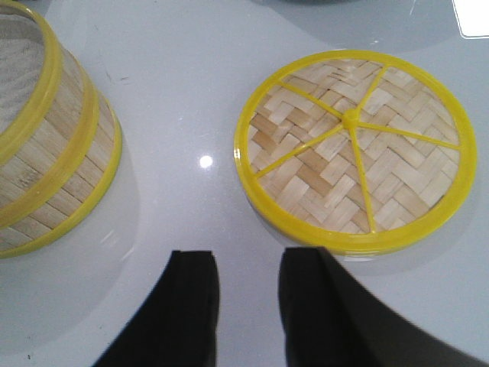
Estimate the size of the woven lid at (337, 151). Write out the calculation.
Real span: about 21.7 cm
Edge pixels: (234, 151), (475, 151)
Span in the image = 475 - 234 = 241 px
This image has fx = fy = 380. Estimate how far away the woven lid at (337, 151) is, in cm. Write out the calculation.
Distance = focal length * real span / span in the image = 380 * 21.7 / 241 = 34.2 cm
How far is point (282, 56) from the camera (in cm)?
44.6
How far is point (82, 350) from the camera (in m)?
0.322
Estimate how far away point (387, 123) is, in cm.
34.1
